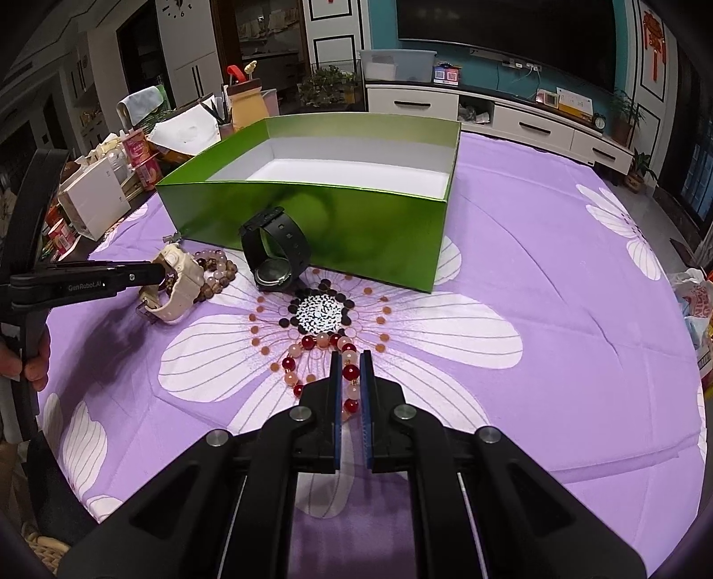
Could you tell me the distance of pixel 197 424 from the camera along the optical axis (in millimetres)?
135

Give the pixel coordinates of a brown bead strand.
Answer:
(218, 276)

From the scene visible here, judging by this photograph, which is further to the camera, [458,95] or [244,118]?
[458,95]

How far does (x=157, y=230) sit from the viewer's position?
291 mm

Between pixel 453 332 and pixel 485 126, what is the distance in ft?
6.028

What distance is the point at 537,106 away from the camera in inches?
45.80

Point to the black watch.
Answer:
[277,254]

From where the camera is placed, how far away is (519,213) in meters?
0.252

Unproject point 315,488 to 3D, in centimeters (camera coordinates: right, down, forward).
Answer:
(-1.9, 10.1, 11.1)

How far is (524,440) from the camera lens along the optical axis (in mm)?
114

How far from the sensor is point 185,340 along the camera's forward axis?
0.177 metres

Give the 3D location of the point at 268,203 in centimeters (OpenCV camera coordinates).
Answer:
(-5.9, -6.0, 18.0)

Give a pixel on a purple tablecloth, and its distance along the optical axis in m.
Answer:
(558, 276), 0.190 m

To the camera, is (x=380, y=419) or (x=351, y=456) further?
(x=351, y=456)

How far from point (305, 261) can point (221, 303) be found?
82 millimetres

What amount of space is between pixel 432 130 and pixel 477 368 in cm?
26.6

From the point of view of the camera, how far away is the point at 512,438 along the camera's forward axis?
11.7 cm

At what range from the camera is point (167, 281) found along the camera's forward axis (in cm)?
20.4

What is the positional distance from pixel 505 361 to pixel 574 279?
0.122m
